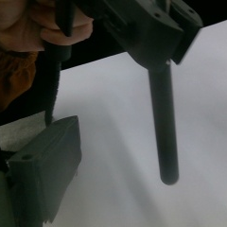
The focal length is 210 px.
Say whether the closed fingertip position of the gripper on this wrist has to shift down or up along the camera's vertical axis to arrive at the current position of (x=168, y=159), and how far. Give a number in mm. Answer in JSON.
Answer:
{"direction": "down", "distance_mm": 20}

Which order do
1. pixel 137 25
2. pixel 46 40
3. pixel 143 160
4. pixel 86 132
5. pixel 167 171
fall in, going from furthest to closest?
pixel 86 132, pixel 143 160, pixel 46 40, pixel 167 171, pixel 137 25

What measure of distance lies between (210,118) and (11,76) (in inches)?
8.93

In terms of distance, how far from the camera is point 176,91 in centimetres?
30.6

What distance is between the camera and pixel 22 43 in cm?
20.2

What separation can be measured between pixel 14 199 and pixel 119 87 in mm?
311

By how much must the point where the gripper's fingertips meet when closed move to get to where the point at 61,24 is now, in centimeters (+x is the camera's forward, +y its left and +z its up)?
(2.6, 5.8, 6.3)

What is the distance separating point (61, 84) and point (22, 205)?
39.6 centimetres

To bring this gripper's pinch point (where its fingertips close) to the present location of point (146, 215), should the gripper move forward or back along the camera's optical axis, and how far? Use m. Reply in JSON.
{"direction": "forward", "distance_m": 0.061}

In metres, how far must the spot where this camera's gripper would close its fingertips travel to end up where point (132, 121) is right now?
0.17

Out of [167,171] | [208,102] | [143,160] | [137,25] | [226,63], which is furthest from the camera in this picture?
[226,63]

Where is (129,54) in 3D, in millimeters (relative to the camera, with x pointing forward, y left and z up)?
(95, -8, 27)

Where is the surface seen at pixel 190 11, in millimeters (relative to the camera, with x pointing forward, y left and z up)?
(92, -36, 48)

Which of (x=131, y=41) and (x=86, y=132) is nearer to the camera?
(x=131, y=41)

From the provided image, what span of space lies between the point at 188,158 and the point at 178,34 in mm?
156

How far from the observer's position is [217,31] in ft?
1.49

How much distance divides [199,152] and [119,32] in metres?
0.16

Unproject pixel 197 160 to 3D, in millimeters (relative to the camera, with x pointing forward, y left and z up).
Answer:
(196, -85, -47)

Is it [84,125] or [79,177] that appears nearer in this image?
[79,177]

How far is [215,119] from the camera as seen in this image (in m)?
0.23

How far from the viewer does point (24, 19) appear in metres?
0.18

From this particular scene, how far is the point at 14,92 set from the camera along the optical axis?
0.24 metres

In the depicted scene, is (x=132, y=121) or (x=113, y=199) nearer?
(x=113, y=199)

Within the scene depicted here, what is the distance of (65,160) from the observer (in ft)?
0.28

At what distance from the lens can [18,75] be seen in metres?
0.23

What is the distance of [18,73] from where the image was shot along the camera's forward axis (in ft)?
0.76

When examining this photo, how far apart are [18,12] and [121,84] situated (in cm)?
22.0
